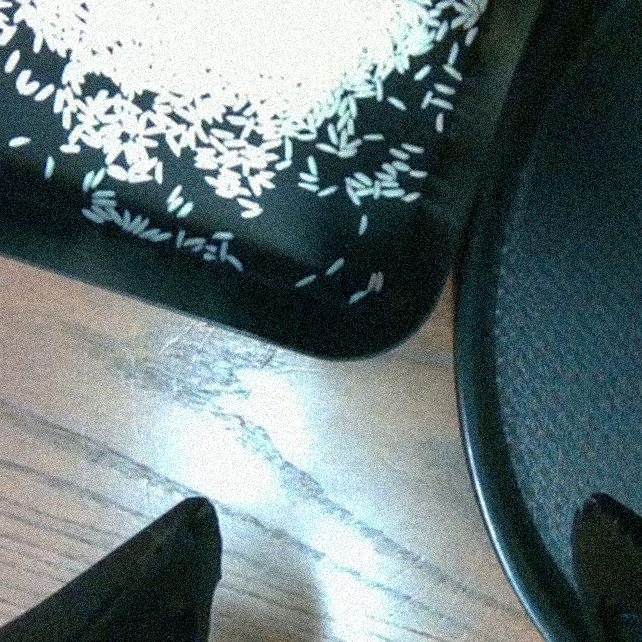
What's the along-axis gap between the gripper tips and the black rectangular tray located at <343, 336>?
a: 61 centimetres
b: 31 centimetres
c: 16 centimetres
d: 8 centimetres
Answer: d
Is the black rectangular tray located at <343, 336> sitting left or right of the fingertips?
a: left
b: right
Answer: a
